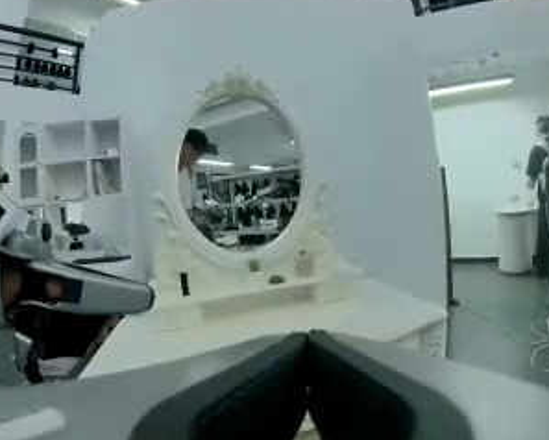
is the spot at <424, 344> nearer to camera compared to the spot at <222, 89>
Answer:
yes
Which is the closer of the two, the spot at <411, 71> or the spot at <525, 196>?
Answer:
the spot at <411, 71>
Depth of the spot at <435, 150> from the viewer?
Answer:
around 42.5 inches
What is the distance between the camera and the spot at <270, 354>?
Answer:
around 3.8 inches
How far away from the viewer does the spot at <217, 224> sit?
Answer:
around 41.3 inches
